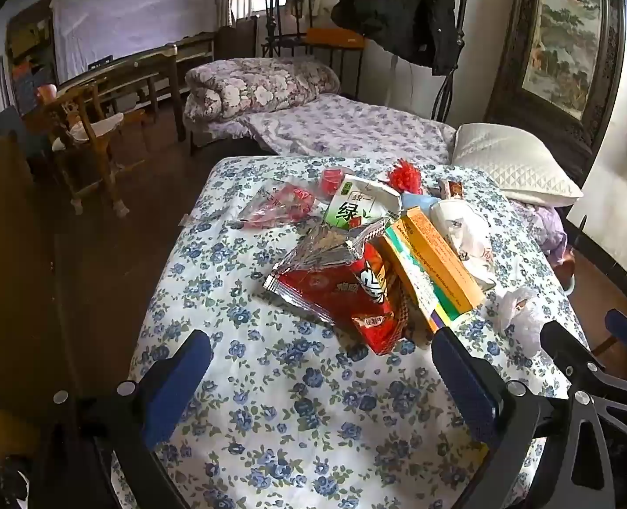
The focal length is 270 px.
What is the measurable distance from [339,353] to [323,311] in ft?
0.12

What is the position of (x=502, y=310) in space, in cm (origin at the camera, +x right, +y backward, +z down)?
(17.8, -20.7, 5.3)

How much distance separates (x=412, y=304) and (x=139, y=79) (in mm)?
1984

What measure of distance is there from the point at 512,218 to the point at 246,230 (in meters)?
0.38

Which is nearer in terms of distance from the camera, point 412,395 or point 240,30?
point 412,395

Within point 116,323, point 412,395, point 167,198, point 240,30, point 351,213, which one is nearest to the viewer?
point 412,395

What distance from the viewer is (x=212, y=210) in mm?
318

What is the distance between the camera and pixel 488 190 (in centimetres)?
38.0

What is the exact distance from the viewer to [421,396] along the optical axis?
17.4 cm

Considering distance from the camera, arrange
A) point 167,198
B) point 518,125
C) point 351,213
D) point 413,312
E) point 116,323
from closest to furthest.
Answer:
point 413,312, point 351,213, point 116,323, point 518,125, point 167,198

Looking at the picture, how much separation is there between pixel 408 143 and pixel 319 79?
2.366ft

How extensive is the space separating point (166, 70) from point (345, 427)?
2.02 m

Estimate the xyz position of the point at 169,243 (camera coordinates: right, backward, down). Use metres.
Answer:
(-0.591, -0.999, -0.044)

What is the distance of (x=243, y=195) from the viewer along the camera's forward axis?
1.097ft

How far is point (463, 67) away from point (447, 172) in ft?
3.73

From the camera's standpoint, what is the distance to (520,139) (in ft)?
2.20

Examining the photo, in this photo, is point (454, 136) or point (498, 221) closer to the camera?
point (498, 221)

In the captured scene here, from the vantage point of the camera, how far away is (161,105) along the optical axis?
2.45 m

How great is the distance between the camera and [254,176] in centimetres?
36.7

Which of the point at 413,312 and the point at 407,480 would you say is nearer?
the point at 407,480

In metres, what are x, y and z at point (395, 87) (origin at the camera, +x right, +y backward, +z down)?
(0.482, -1.344, -0.999)

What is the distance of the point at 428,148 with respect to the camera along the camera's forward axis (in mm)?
945

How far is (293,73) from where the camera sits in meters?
1.19
